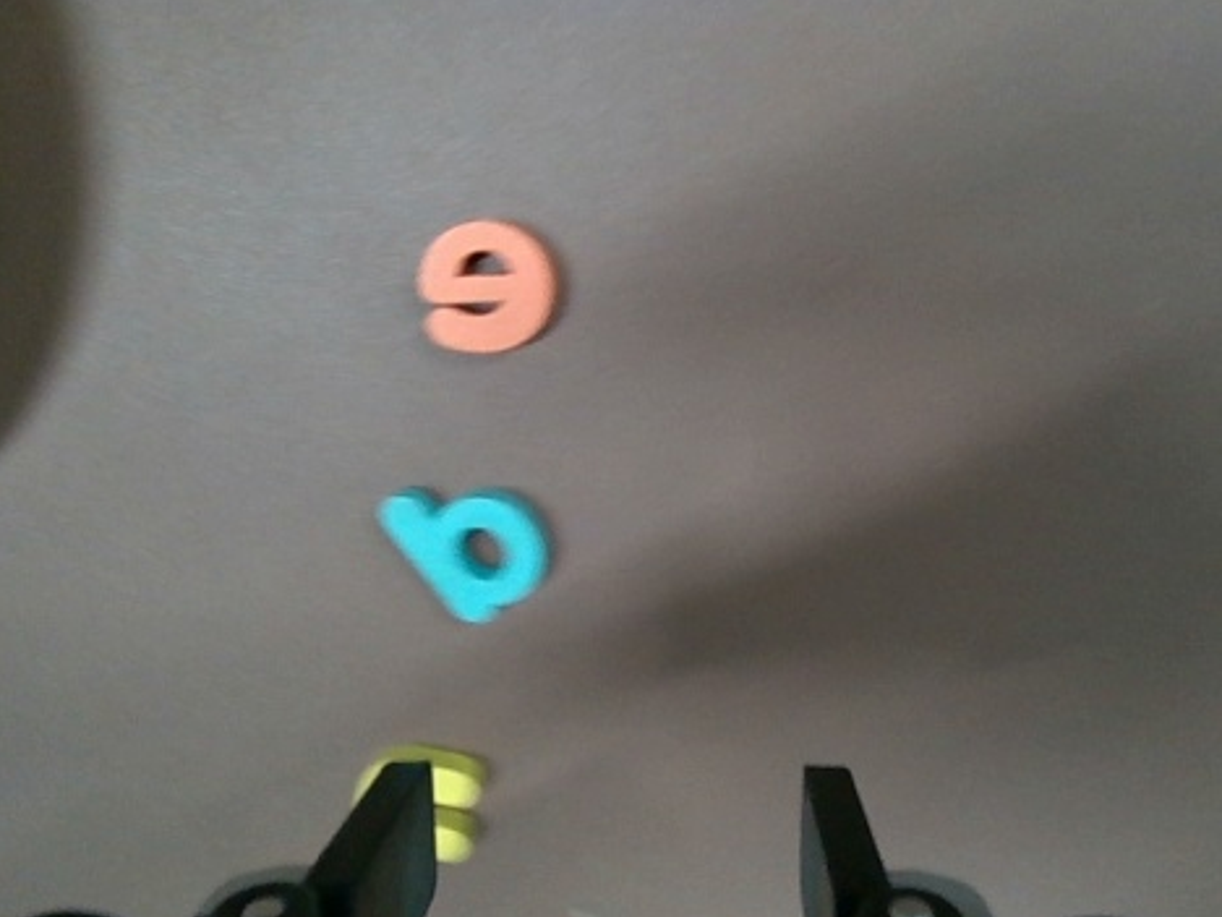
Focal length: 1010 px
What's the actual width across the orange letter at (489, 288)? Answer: around 2.8 cm
